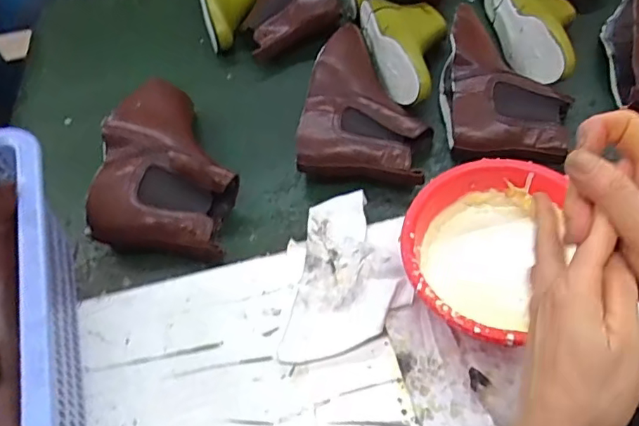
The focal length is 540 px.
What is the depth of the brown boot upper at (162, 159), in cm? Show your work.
Endpoints: (162, 78), (162, 252)
Real size ≈ 21.5 cm
Size in pixels = 252 - 78 = 174 px
Depth = focal length × real size / size in pixels = 540 × 21.5 / 174 = 66.7 cm
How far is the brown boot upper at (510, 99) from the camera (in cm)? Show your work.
Endpoints: (466, 2), (466, 160)
Real size ≈ 20.9 cm
Size in pixels = 160 - 2 = 158 px
Depth = focal length × real size / size in pixels = 540 × 20.9 / 158 = 71.4 cm
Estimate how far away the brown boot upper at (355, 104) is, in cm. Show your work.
Endpoints: (351, 23), (352, 179)
Real size ≈ 20.8 cm
Size in pixels = √((352 - 351)² + (179 - 23)²) = 156 px
Depth = focal length × real size / size in pixels = 540 × 20.8 / 156 = 72.0 cm
